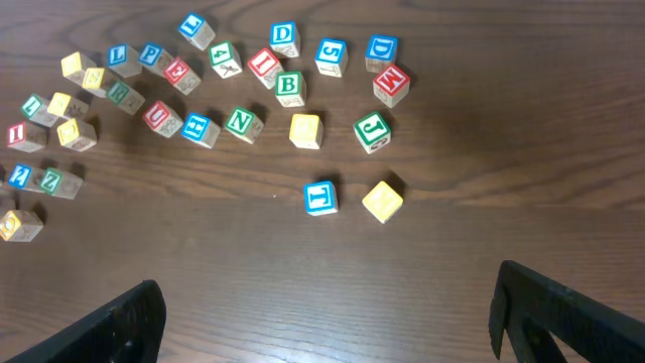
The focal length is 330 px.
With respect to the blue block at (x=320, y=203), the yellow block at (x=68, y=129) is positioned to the left in the frame.
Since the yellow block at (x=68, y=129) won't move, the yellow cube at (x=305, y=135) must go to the left in the image to meet it.
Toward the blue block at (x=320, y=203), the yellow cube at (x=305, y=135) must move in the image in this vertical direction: down.
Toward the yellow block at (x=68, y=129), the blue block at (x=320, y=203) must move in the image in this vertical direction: up.
